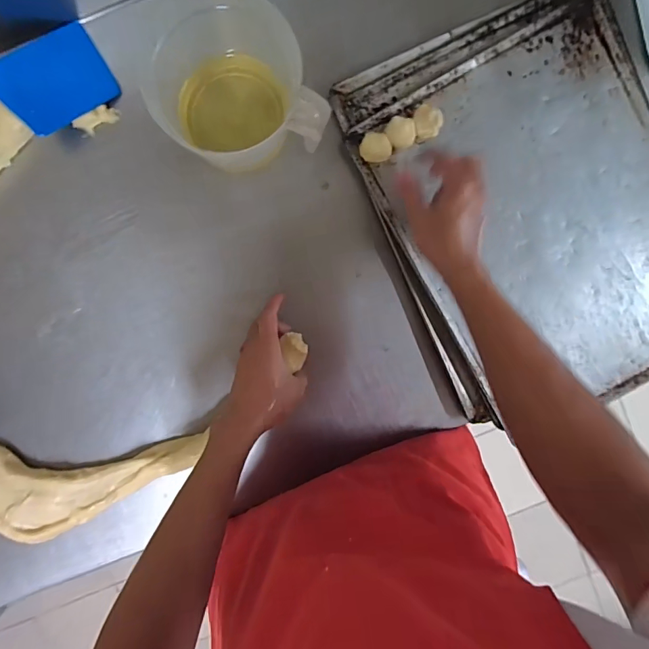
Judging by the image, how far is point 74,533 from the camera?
560 mm

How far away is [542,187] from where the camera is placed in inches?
20.63

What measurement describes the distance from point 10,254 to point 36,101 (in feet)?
0.609

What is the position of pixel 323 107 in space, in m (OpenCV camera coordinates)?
(-0.002, -0.200, 0.374)

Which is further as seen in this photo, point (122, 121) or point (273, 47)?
point (122, 121)

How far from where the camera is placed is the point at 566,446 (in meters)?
0.358

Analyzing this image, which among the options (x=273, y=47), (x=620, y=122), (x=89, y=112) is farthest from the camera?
(x=620, y=122)

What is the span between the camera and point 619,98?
0.511 metres

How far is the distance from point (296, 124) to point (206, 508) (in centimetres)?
36.1

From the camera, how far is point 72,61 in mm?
450

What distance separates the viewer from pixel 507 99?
0.500m

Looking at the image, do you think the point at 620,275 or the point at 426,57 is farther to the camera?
the point at 620,275

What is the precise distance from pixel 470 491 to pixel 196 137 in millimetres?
509

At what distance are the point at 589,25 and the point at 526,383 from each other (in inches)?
17.20

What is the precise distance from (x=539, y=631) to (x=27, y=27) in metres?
0.689

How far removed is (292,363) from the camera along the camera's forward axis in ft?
1.616

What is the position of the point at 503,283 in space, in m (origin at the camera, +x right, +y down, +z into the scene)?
(0.217, -0.053, 0.539)

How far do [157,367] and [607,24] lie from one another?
674 millimetres

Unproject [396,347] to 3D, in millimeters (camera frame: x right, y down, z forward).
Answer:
(91, 27, 563)

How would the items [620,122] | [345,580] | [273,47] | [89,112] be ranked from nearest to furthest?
[345,580]
[273,47]
[89,112]
[620,122]

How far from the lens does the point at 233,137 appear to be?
49.8cm

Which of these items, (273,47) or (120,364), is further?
(120,364)

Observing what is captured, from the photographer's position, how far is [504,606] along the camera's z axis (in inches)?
10.93
